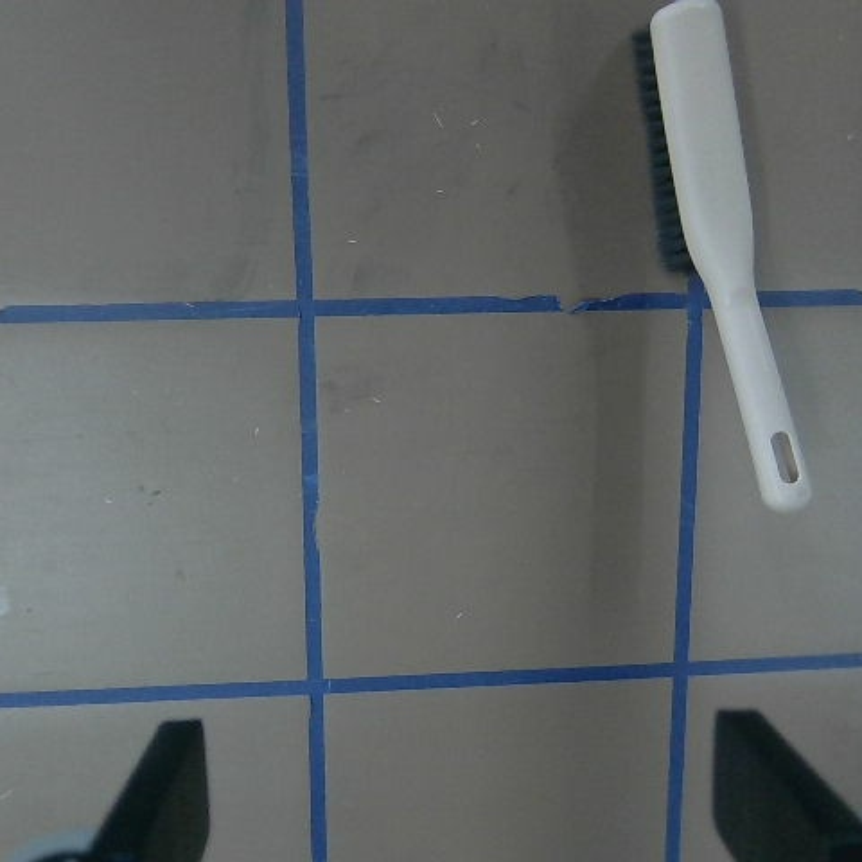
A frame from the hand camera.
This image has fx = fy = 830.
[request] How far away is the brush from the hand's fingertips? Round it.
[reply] The brush sits 15 in from the gripper's fingertips.
